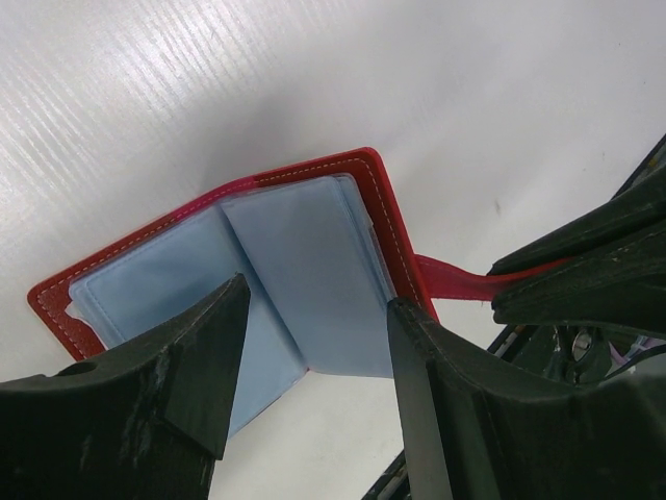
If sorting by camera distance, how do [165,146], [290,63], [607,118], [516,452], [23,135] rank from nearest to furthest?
[516,452], [23,135], [165,146], [290,63], [607,118]

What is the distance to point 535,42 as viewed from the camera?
271mm

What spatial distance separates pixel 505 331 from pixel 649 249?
231mm

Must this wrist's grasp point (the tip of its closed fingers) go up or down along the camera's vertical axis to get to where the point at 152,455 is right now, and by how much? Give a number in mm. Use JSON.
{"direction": "down", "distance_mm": 18}

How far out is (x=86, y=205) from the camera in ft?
0.49

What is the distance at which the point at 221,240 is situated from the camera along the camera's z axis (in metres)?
0.17

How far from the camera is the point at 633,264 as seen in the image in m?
0.10

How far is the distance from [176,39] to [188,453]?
0.482ft

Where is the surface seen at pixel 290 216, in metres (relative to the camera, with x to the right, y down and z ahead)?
(-0.016, -0.014, 0.147)

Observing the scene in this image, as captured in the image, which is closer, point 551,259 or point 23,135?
point 551,259

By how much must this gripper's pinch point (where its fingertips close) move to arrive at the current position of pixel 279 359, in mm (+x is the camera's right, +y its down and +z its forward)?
(-20, 31, 43)

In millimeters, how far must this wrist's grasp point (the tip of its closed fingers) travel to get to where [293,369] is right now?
62

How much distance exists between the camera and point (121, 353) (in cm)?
9.0

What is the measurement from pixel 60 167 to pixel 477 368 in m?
0.15

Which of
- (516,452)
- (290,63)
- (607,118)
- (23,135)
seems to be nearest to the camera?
(516,452)

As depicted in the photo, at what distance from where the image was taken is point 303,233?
5.81 inches

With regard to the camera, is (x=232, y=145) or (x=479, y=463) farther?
(x=232, y=145)

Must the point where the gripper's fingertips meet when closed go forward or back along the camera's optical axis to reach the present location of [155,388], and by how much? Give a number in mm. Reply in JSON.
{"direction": "back", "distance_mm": 74}

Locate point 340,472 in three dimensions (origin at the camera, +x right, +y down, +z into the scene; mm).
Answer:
(3, 128, 238)

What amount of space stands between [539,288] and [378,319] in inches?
2.32

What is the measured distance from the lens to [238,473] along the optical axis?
0.659 ft

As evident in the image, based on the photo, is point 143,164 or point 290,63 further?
point 290,63

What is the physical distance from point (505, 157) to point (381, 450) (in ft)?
0.68

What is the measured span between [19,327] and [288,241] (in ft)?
0.33

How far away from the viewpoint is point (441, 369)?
0.08m

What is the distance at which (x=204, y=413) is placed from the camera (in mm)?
101

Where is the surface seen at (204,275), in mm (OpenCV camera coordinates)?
(-54, 8, 168)
